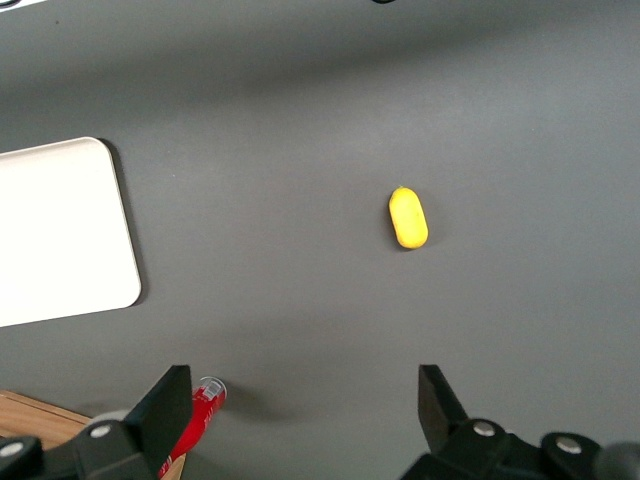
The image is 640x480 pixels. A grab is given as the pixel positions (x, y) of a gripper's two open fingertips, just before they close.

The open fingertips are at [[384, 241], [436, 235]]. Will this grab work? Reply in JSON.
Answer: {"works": true}

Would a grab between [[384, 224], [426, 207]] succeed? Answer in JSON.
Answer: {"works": true}

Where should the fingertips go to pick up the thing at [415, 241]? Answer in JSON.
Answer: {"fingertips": [[385, 224], [427, 211]]}

